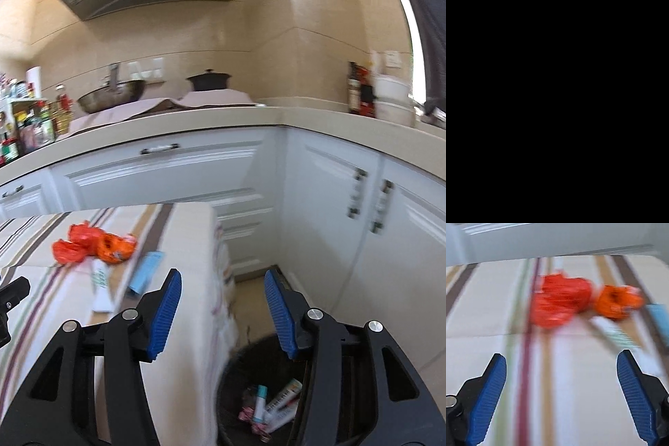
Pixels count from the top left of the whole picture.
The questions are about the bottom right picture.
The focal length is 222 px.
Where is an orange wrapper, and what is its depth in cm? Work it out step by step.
Location: (616, 301)
Edges: (618, 320), (619, 286)
Size in pixels = √((619 - 618)² + (320 - 286)²) = 34 px
True size ≈ 4.0 cm
Depth = focal length · true size / size in pixels = 222 · 4.0 / 34 = 26.1 cm
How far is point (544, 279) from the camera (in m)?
0.26
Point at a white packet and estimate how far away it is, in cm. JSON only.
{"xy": [612, 334], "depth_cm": 22.5}
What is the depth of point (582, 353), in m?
0.22
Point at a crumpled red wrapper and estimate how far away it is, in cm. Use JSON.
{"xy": [561, 301], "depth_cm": 24.0}
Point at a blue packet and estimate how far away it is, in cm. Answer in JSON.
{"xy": [664, 327], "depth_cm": 22.9}
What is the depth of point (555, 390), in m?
0.19
